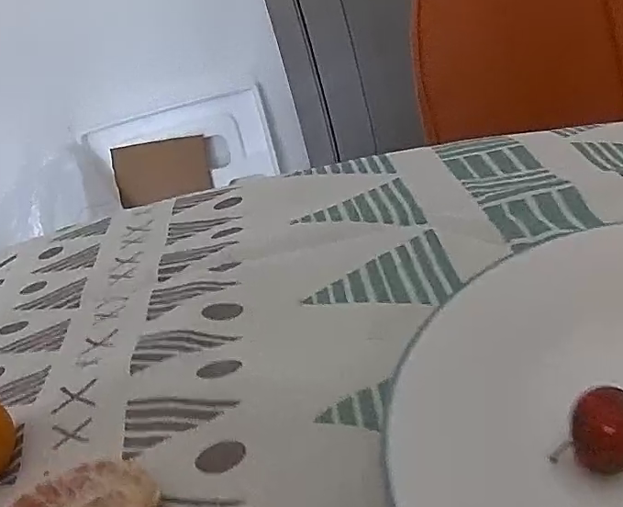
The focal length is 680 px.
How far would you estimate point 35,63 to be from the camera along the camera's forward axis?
1.576 meters

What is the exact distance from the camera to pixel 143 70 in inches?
63.09

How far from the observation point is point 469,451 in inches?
7.18

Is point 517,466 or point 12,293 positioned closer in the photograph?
point 517,466

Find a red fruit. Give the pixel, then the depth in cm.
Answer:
(606, 430), 17.6 cm

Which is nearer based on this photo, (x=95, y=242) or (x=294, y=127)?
(x=95, y=242)

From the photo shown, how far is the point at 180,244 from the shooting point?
1.313 ft

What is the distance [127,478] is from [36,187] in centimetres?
147.6

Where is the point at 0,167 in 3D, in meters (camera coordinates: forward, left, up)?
(1.688, 0.809, 0.253)

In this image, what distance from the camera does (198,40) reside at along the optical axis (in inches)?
62.07

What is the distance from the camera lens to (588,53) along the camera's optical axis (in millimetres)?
656

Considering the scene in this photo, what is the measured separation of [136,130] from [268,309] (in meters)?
1.436

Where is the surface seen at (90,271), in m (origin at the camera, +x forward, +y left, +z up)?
(0.400, 0.133, -0.009)

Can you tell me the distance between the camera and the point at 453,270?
1.006 ft

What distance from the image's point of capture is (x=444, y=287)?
296mm

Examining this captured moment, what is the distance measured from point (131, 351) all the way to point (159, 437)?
6.1 cm

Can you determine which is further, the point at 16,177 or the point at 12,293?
the point at 16,177

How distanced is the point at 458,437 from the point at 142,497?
10.2cm
